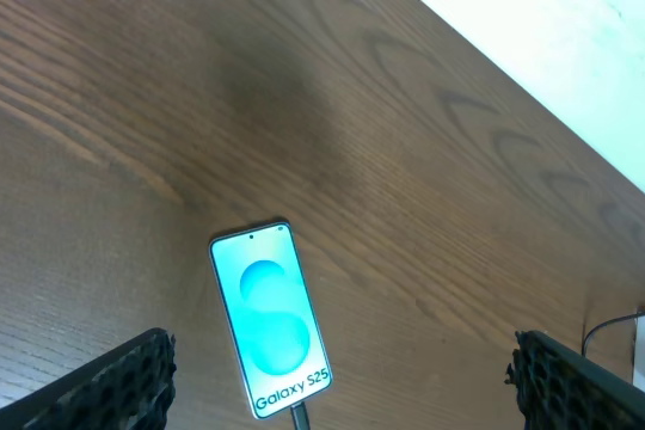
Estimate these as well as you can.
true width of the phone (m) = 0.067
true length of the phone (m) = 0.145
